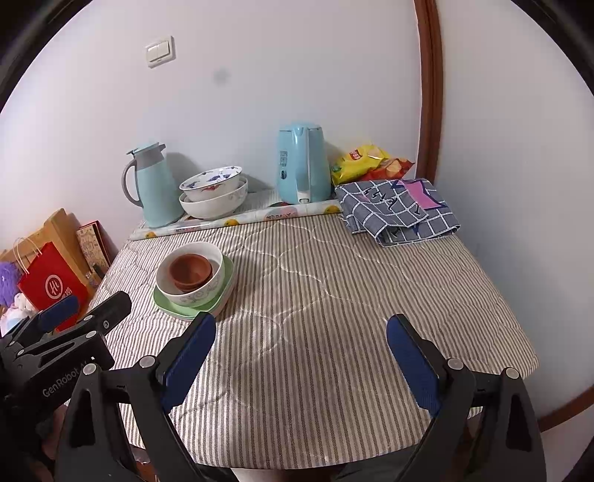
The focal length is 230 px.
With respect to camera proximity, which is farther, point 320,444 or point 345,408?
point 345,408

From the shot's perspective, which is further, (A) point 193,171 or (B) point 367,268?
(A) point 193,171

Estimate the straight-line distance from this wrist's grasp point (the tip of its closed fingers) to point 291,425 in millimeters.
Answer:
192

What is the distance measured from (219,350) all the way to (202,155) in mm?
568

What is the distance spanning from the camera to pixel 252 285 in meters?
0.40

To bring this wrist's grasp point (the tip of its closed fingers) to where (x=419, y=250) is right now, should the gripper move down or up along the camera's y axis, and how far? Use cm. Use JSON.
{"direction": "up", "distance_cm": 4.3}

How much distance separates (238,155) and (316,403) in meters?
0.65

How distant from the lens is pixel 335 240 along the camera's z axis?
1.575 feet

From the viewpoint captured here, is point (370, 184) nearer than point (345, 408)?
No

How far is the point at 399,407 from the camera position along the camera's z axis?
0.22 meters

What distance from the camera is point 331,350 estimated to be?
29.4 centimetres

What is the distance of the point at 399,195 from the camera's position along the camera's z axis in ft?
1.65

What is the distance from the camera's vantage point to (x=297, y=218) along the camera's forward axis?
0.55m

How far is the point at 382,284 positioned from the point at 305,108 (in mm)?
521

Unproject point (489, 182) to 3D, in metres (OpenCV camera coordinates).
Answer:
(0.480, -0.181, 0.417)

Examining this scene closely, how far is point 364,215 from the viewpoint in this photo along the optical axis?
44.7 centimetres

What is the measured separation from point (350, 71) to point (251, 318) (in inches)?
26.88

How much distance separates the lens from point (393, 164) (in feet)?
1.77

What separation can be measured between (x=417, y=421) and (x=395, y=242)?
0.35 m

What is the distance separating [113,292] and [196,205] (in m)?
0.30

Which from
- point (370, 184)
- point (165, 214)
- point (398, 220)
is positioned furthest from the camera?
point (165, 214)

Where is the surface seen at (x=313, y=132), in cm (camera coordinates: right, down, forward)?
(2.8, -28.5, 49.0)

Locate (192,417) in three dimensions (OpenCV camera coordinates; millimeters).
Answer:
(-144, 217, 218)

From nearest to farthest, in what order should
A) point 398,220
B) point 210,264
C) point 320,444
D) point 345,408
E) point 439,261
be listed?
1. point 320,444
2. point 345,408
3. point 210,264
4. point 439,261
5. point 398,220

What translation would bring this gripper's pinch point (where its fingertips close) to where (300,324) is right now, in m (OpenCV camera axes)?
(-0.003, 0.071, 0.200)

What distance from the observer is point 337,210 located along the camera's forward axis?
1.786 ft

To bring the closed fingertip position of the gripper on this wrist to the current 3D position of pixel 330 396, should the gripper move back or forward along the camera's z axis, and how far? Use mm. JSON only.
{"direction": "forward", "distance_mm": 114}
